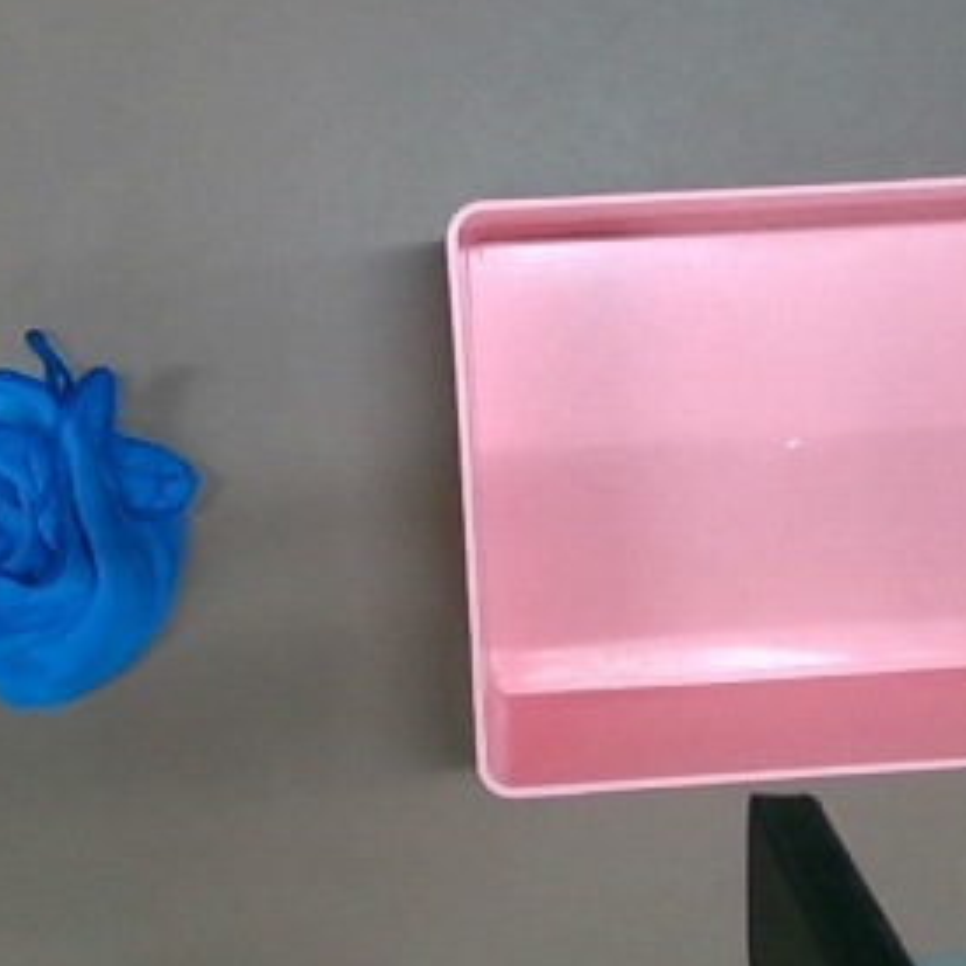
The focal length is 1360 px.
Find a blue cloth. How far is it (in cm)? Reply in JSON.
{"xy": [54, 572], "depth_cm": 60.8}
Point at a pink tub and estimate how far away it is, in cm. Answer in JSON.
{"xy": [855, 481], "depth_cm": 63.8}
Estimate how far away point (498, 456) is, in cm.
63.7
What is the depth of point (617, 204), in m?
0.54
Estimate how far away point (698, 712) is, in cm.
61.5
